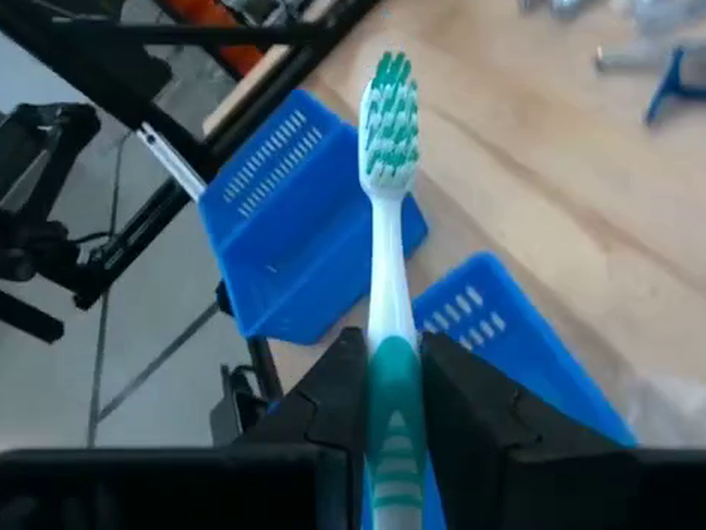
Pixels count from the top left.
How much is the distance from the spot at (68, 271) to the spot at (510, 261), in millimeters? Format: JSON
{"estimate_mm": 606}
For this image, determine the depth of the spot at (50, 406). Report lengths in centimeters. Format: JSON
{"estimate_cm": 285}
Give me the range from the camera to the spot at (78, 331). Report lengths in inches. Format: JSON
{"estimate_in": 126}
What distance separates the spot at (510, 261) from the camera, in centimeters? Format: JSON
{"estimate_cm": 29}
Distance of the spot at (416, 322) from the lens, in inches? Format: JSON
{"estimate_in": 10}
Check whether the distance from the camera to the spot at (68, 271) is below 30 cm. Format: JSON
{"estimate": false}
